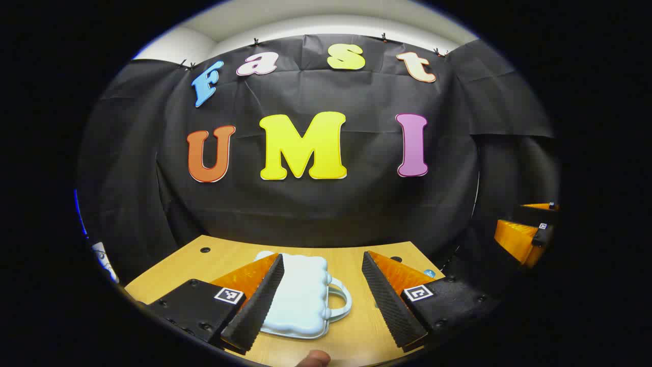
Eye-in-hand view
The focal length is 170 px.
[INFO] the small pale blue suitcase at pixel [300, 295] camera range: 224 millimetres
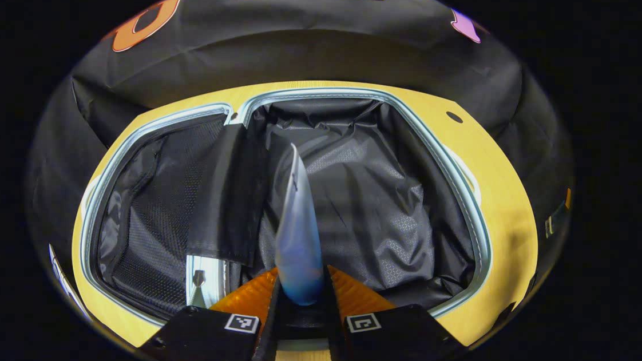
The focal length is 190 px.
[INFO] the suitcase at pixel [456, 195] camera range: 131 millimetres
